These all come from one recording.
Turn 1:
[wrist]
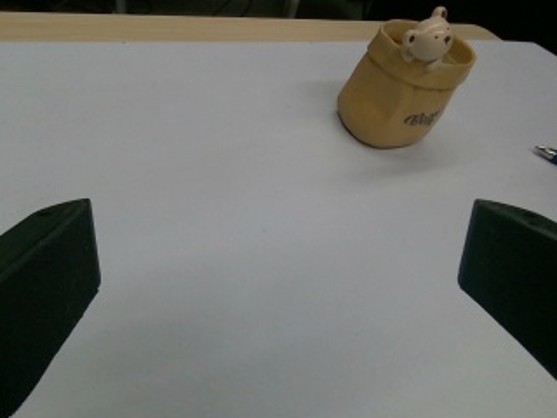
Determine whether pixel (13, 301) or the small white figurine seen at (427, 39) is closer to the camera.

Pixel (13, 301)

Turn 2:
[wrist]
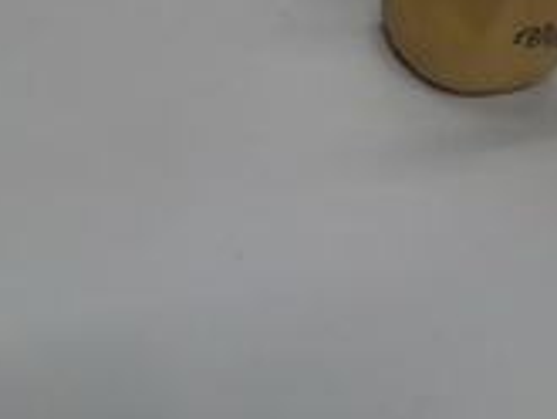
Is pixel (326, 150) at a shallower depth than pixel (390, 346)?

No

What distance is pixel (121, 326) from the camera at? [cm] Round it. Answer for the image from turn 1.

Around 17 centimeters

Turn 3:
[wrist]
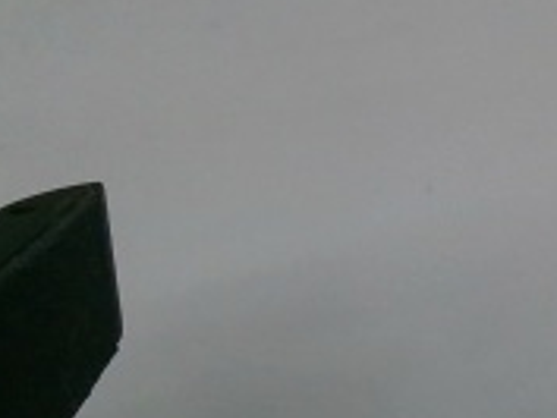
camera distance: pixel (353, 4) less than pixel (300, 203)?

No

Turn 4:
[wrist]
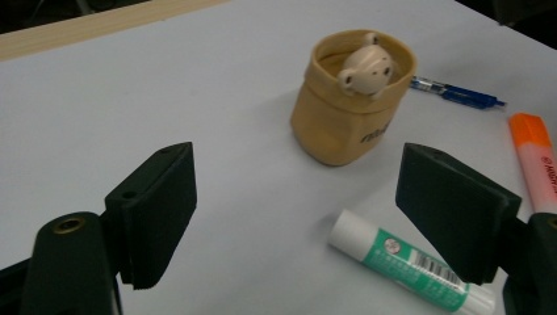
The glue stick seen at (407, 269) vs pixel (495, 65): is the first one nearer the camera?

Yes

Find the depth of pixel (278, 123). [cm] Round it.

Around 26 centimeters

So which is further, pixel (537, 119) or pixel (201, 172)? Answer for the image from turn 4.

Pixel (537, 119)

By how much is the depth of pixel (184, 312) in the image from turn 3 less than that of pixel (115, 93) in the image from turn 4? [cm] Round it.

8 centimeters

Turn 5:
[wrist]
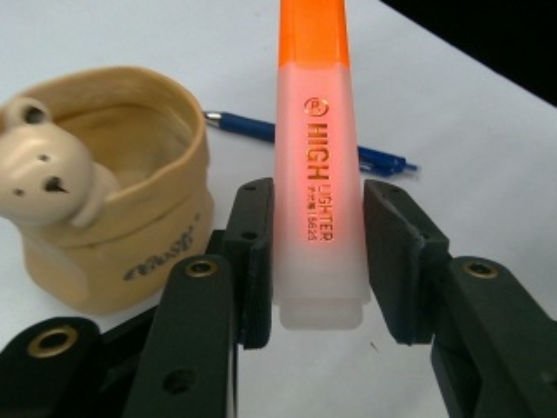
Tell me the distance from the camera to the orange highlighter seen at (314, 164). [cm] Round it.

Around 10 centimeters

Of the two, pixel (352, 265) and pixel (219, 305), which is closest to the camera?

Pixel (219, 305)

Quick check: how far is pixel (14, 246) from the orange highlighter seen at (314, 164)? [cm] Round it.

Around 17 centimeters

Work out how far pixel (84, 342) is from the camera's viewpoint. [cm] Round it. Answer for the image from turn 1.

Around 16 centimeters

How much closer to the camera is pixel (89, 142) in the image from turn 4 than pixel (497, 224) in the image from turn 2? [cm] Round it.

4 centimeters

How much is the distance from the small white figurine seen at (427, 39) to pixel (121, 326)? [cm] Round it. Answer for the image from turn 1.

Around 25 centimeters

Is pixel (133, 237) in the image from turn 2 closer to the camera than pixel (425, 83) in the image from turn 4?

Yes

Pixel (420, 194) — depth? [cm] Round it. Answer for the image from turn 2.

Around 27 centimeters

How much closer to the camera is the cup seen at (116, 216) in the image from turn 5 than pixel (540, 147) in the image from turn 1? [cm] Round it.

25 centimeters

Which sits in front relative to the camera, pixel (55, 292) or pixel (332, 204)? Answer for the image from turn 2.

Pixel (55, 292)

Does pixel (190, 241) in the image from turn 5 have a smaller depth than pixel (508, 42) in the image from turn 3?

Yes

